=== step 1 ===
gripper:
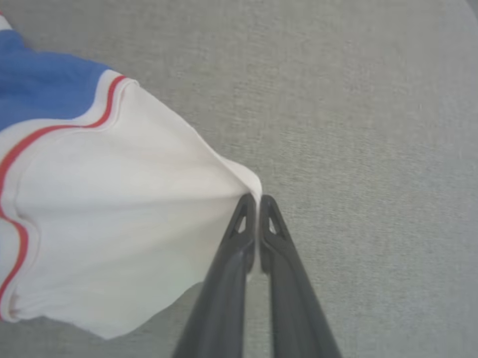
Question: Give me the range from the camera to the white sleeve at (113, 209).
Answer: It's roughly 5.3 inches from the lens.

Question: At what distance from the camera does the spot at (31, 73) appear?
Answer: 5.3 inches from the camera.

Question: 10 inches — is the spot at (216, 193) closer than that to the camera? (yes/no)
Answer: Yes

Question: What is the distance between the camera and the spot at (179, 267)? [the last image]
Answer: 5.7 inches from the camera.

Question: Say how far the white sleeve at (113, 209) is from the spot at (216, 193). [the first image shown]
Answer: Around 2.2 inches, point to point.

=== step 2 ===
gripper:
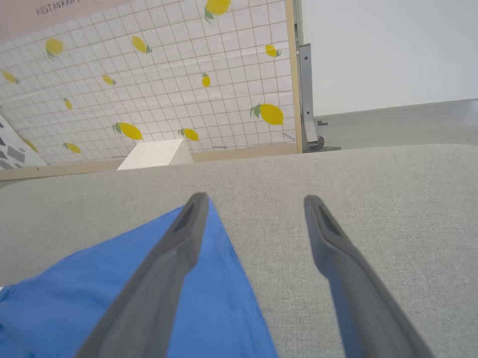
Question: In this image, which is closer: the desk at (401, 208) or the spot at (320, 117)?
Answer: The desk at (401, 208) is closer to the camera.

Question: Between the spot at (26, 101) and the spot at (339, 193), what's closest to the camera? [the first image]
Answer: the spot at (26, 101)

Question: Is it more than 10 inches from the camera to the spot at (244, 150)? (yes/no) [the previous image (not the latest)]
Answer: No

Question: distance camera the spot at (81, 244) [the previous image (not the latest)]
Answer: Roughly 5.2 inches from the viewpoint.

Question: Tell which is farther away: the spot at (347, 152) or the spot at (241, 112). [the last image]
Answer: The farther one is the spot at (241, 112).

